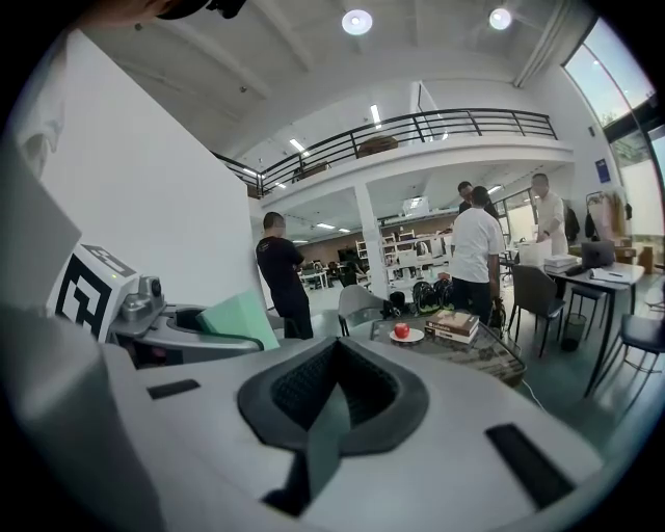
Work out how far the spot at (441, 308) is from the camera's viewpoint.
About 7 feet
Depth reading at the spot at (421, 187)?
About 11 feet
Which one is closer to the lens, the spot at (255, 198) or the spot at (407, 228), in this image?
The spot at (255, 198)
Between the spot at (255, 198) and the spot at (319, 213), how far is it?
About 6 feet
